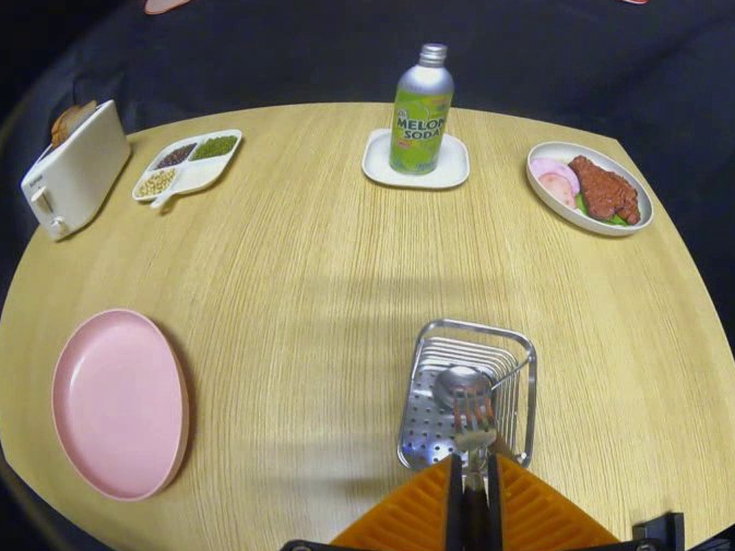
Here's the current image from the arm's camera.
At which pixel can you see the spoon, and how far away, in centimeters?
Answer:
x=461, y=385, 25.8 cm
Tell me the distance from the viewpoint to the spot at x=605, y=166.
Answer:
44.8 cm
